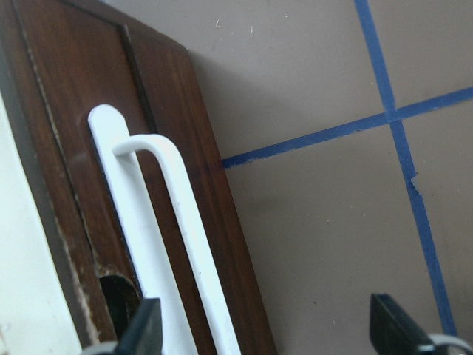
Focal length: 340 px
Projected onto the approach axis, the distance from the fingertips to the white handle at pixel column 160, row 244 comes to 1.3 in.
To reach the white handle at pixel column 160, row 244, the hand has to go left.
